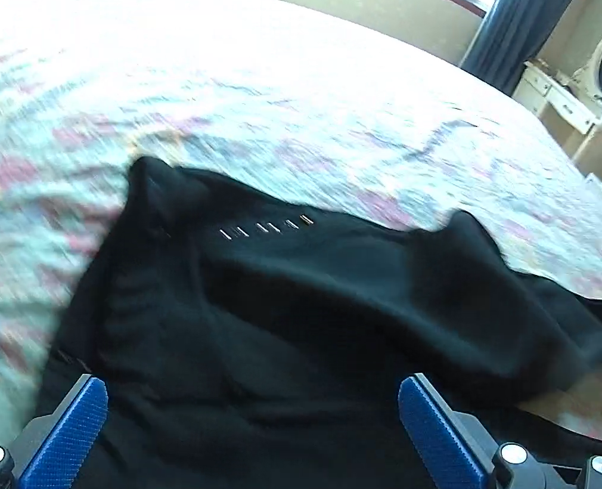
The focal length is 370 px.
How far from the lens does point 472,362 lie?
0.24 metres

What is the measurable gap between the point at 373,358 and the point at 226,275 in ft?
0.39

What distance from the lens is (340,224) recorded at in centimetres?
31.7

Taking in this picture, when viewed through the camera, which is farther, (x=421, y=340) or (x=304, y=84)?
(x=304, y=84)

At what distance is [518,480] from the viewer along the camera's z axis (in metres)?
0.06

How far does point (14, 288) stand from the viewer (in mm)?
187

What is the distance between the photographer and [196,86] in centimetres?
44.9

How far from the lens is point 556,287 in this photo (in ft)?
1.31

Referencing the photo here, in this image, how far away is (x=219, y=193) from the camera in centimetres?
28.2

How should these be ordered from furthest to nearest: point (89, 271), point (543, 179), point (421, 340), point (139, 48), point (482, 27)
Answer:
point (482, 27)
point (543, 179)
point (139, 48)
point (421, 340)
point (89, 271)

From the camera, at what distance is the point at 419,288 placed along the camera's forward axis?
0.982 ft

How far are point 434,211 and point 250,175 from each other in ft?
0.72

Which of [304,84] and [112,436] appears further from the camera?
[304,84]

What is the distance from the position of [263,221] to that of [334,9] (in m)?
3.11

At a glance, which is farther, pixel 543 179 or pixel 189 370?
pixel 543 179

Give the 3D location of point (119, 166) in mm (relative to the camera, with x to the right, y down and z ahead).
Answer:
(-162, -74, 296)

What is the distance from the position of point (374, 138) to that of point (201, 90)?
0.25m

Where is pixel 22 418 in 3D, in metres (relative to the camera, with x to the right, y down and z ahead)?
(-0.150, 0.094, 0.138)

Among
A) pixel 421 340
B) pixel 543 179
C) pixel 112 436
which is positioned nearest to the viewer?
pixel 112 436

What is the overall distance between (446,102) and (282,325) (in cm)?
81.6

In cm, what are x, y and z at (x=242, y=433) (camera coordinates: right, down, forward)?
(-3.1, 10.6, 18.2)

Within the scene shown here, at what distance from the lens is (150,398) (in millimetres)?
177

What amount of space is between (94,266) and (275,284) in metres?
0.12
